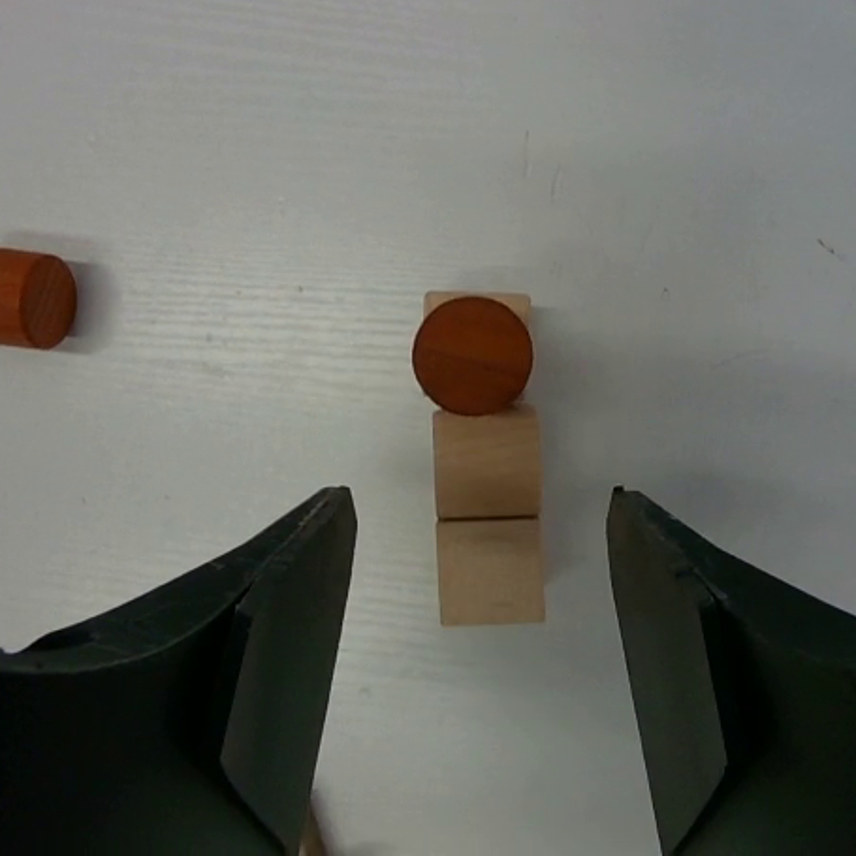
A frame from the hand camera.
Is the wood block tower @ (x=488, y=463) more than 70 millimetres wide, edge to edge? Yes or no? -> No.
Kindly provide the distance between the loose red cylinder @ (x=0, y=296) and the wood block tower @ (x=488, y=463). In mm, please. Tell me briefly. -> Around 146 millimetres, point to point.
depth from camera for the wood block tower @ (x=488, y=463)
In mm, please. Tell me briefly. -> 206 millimetres or so.
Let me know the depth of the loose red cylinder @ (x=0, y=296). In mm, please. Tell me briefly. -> About 208 millimetres.
